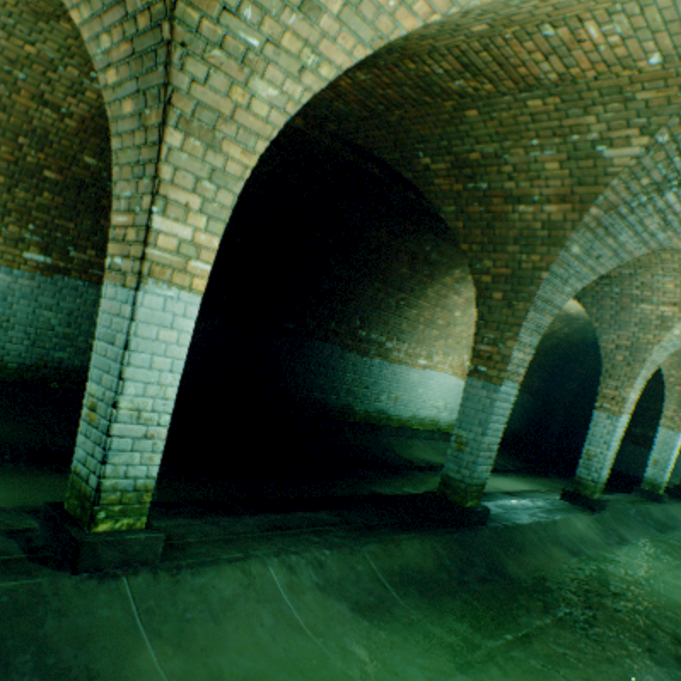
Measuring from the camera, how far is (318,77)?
357cm

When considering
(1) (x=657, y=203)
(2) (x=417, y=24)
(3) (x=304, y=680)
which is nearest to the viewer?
(3) (x=304, y=680)

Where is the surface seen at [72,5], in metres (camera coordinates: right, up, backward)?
(-1.69, 2.06, -3.46)

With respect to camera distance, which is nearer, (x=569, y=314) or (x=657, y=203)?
(x=657, y=203)

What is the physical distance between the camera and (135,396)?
10.8 feet

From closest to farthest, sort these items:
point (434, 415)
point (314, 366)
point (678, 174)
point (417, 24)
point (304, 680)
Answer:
point (304, 680) < point (417, 24) < point (678, 174) < point (314, 366) < point (434, 415)

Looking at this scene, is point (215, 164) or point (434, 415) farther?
point (434, 415)

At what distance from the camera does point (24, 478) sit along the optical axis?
5571 millimetres

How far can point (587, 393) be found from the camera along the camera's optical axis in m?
21.1

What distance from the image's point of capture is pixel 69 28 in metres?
5.75

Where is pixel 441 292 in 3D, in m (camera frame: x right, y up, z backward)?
(2.27, 1.03, -13.75)

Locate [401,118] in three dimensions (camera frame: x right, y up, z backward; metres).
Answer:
(0.60, 2.35, -6.45)

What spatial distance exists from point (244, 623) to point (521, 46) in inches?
191

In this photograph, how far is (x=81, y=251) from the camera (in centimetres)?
768

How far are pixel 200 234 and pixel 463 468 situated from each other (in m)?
4.94

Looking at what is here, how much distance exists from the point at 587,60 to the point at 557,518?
674 cm

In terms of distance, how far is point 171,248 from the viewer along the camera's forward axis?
10.9 feet

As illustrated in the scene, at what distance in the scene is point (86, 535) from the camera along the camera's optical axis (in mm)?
3127

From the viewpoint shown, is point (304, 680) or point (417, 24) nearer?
point (304, 680)

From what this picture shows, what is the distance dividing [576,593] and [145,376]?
231 inches

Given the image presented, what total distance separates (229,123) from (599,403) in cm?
976

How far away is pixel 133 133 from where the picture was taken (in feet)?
10.9

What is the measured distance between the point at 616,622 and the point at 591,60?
5.69 meters
